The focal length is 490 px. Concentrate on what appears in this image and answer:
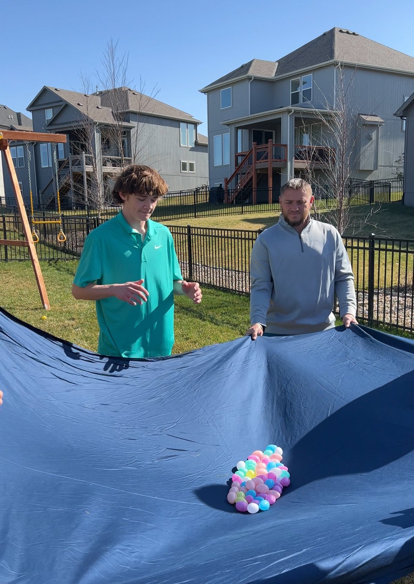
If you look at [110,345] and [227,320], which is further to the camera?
[227,320]

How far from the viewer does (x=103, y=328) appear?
296 cm

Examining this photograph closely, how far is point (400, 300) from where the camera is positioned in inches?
341

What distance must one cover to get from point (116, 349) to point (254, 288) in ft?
3.29

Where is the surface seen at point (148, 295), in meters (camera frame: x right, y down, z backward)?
(-0.34, 0.02, -2.82)

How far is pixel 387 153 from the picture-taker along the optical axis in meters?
28.2

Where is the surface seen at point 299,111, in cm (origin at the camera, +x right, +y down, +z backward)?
(459, -898, -2436)

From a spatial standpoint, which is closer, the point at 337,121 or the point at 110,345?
the point at 110,345

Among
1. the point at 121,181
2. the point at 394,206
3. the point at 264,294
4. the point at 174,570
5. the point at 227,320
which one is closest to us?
the point at 174,570

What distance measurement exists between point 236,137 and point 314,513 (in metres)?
27.9

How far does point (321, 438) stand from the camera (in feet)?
8.49

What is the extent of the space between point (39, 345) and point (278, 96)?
2875 cm

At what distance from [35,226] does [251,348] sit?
57.3ft

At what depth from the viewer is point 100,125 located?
29.5 metres

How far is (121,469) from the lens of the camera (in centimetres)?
227

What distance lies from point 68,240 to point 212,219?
6411mm

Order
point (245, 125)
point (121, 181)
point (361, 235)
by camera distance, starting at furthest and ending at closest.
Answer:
point (245, 125) → point (361, 235) → point (121, 181)

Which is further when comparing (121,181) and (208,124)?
(208,124)

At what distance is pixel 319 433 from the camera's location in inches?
104

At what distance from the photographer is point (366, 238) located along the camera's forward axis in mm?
7328

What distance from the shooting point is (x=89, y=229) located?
15211 millimetres

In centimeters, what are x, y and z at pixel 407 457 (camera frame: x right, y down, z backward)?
(95, 79, -232)

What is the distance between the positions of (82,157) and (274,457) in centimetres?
2639
